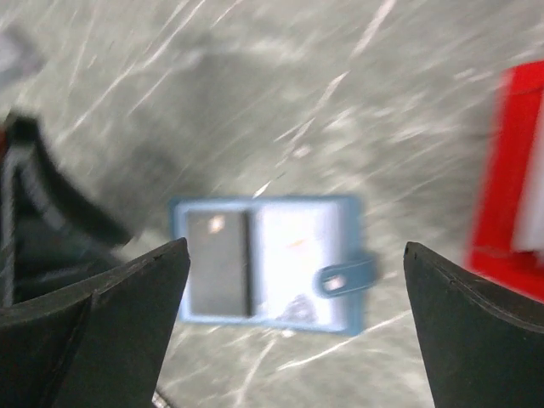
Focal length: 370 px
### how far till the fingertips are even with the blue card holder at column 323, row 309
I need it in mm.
31 mm.

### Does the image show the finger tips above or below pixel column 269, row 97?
Below.

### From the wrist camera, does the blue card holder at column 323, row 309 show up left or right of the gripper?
Right.

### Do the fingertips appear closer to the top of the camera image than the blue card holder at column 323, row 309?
Yes.

